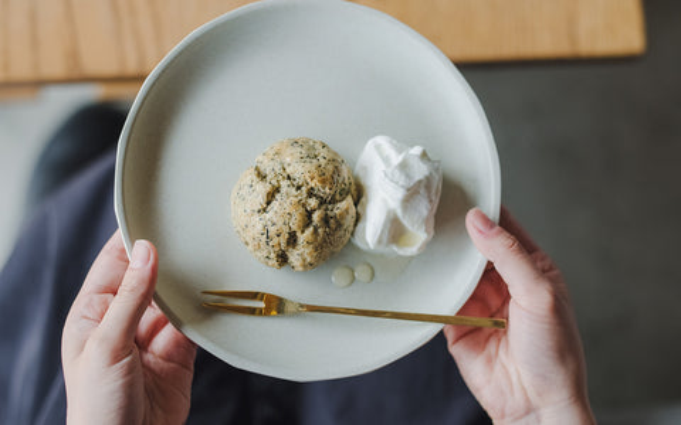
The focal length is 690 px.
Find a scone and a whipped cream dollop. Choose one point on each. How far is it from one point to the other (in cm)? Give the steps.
Scone: pixel (295, 204), depth ≈ 34.0 cm
Whipped cream dollop: pixel (396, 197), depth ≈ 34.0 cm
Offset across the image ≈ 5.0 cm
Depth offset = 34.0 − 34.0 = 0.0 cm
Total distance = √(offset across the image² + depth offset²) = √(5.0² + 0.0²) = 5.0 cm
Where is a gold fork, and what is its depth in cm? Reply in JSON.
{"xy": [298, 308], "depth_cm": 35.4}
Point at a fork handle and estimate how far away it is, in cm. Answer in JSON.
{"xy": [410, 316], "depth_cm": 35.1}
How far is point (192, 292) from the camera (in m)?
0.356
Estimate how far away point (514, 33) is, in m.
0.403
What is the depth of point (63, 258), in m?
0.406
